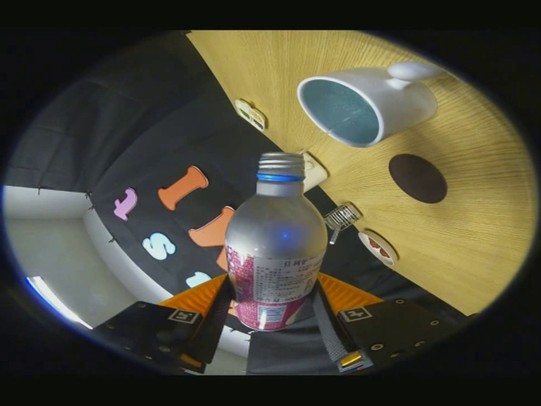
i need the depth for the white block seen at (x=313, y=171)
519mm

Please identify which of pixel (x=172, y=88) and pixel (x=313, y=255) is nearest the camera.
pixel (x=313, y=255)

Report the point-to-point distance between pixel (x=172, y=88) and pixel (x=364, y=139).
1034mm

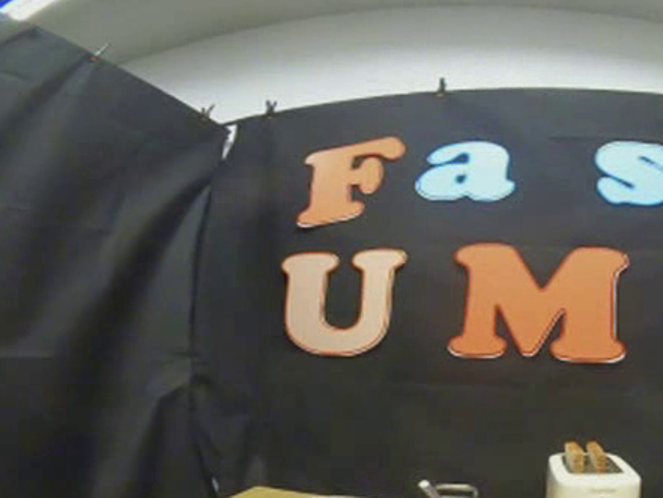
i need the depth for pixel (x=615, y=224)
961mm

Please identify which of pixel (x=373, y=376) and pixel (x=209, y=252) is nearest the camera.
pixel (x=373, y=376)

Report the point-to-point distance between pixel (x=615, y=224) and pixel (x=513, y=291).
292mm

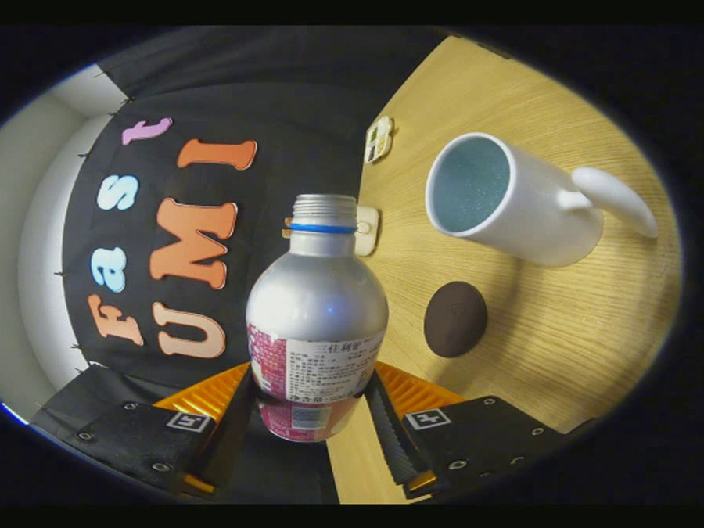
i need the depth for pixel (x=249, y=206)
811mm

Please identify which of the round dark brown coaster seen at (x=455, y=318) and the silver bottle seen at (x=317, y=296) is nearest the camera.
the silver bottle

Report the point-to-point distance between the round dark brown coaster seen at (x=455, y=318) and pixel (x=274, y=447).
1048mm

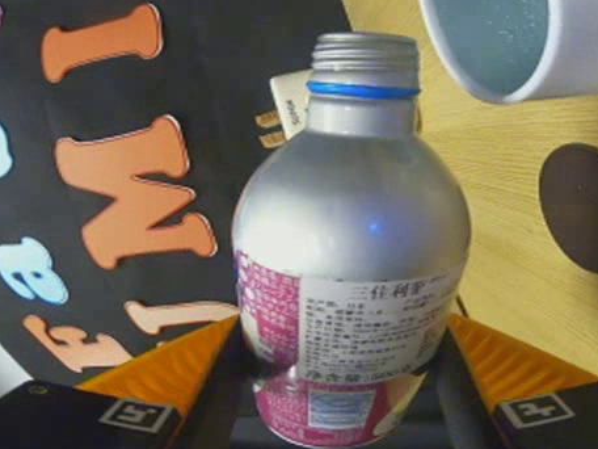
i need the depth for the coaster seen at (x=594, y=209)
226mm

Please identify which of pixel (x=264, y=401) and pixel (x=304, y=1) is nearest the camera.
pixel (x=264, y=401)

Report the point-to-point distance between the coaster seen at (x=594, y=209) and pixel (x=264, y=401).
230mm

